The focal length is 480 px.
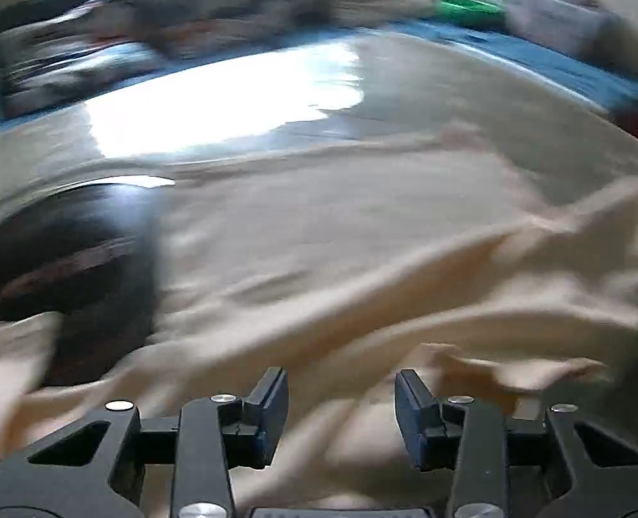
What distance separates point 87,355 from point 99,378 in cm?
2.1

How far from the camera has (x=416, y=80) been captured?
20.92 inches

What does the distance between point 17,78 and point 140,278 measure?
5.100 feet

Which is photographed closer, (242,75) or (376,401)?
(376,401)

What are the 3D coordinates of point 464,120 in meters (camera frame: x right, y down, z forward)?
(0.145, -0.141, 0.446)

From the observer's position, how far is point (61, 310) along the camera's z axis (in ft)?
0.851

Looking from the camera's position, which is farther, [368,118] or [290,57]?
[290,57]

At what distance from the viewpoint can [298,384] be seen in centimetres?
21.4

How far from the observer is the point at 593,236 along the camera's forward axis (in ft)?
0.887

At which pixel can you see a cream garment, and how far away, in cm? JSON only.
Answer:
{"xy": [339, 250], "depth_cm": 29.6}

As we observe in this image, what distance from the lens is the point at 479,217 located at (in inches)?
12.57

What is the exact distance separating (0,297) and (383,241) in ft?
0.864

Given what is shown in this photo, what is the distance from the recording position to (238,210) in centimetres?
32.9

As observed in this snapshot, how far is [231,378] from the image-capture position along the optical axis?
220 mm

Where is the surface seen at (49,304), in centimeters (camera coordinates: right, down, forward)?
(-17.1, 2.8, 26.3)

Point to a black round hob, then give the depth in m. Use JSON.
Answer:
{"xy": [71, 263], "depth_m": 0.292}

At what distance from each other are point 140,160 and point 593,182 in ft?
1.315

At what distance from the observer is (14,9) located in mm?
1355

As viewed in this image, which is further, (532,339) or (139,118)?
(139,118)
